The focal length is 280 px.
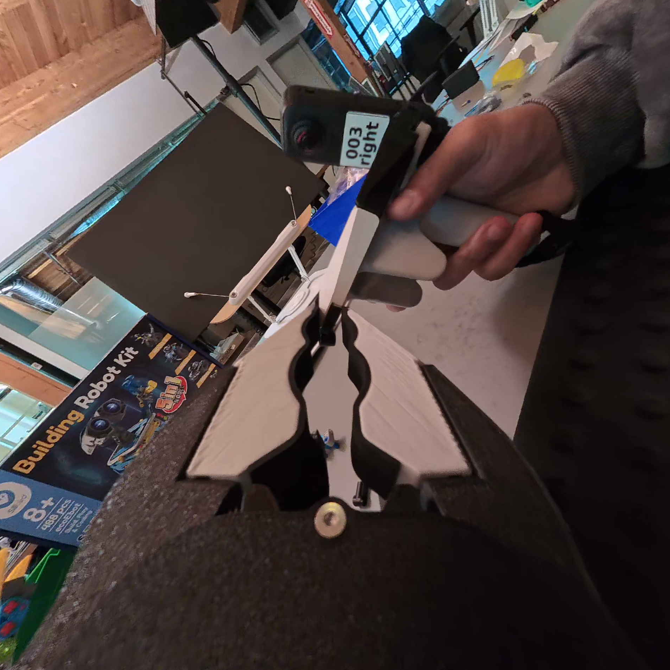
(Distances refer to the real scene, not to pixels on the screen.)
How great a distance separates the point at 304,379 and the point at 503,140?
17.7 cm

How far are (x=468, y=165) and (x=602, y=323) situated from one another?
0.11 meters

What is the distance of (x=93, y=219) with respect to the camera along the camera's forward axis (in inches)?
135.49

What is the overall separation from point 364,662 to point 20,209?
14.633 feet

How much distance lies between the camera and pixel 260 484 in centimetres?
6.4

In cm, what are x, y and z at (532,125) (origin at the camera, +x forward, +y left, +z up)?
(16.5, -11.4, 12.0)

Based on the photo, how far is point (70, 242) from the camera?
3377 millimetres

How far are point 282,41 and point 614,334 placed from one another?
249.20 inches

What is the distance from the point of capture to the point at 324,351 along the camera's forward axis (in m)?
0.42

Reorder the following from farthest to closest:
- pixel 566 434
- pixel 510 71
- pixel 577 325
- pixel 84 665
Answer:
1. pixel 510 71
2. pixel 577 325
3. pixel 566 434
4. pixel 84 665

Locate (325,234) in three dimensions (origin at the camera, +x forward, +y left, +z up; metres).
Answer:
(0.753, 0.026, 0.263)

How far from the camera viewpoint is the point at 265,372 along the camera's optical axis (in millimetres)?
91

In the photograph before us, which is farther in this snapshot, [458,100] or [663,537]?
[458,100]

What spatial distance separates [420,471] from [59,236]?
14.770 feet

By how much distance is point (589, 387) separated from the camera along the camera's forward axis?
13.2 cm

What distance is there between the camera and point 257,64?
4204 mm

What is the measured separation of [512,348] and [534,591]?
18.3 cm

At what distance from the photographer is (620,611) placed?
3.47 inches

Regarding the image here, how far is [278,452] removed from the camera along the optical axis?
0.07 metres

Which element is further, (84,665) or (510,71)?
(510,71)

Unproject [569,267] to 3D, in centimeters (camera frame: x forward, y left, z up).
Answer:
(18.4, -15.1, 4.3)

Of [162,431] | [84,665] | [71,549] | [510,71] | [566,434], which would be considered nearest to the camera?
[84,665]

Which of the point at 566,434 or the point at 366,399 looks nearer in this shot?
the point at 366,399
